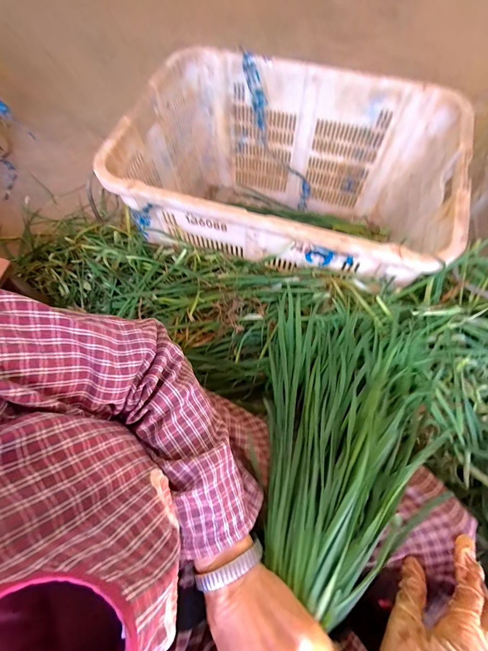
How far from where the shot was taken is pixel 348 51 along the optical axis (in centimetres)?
127.9

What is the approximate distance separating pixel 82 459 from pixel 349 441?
28.8cm

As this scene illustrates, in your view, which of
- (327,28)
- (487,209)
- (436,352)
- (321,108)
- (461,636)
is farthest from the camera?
(327,28)

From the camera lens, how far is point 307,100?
70.8 cm

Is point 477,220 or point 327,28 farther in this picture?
point 327,28

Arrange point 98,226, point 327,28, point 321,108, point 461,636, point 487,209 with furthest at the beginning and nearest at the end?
point 327,28, point 98,226, point 321,108, point 487,209, point 461,636

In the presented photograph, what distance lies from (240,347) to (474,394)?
386 millimetres

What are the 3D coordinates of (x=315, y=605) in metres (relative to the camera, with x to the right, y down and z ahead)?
(0.062, 0.242, 0.253)

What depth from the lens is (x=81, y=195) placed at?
0.995 meters

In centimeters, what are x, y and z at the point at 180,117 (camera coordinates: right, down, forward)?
(-16.5, -54.3, 76.5)

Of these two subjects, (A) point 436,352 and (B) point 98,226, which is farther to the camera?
(B) point 98,226

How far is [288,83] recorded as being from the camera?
68.8cm

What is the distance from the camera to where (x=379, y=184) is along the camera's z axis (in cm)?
81.4

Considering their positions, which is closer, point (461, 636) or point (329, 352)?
point (461, 636)

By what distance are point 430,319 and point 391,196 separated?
500 mm

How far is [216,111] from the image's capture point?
796mm

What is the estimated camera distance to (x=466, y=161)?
1.741 ft

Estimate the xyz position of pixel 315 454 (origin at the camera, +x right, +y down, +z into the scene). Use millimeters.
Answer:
(85, 153, 349)

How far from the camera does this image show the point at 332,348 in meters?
0.470

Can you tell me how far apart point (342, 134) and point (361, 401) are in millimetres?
693

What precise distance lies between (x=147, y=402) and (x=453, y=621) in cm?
33.1

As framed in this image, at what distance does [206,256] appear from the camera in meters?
0.614

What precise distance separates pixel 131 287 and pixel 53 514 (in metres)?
0.548
